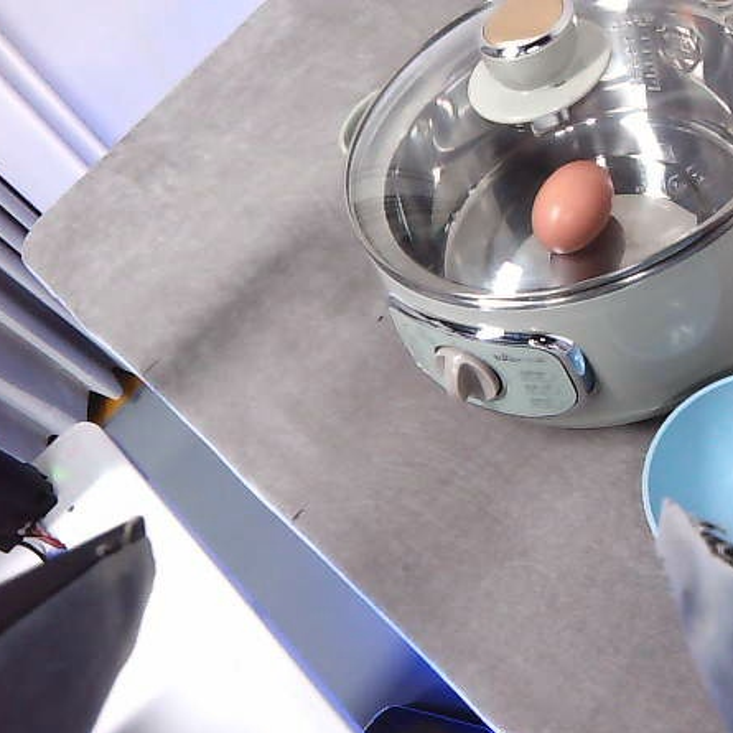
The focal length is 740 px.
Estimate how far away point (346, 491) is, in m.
0.482
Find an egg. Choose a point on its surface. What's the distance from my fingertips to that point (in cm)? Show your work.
Where the fingertips would meet: pixel (414, 536), depth: about 13.4 cm
Egg: pixel (572, 205), depth: about 41.9 cm
Forward = object depth - fingertip depth = 41.9 - 13.4 = 28.5 cm
Right of the fingertips: about 8.9 cm
Down from the fingertips: about -13.2 cm
Distance = sqrt(forward^2 + right^2 + down^2) = sqrt(28.5^2 + 8.9^2 + (-13.2)^2) = 32.6 cm
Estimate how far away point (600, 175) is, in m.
0.431
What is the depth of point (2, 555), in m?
0.574
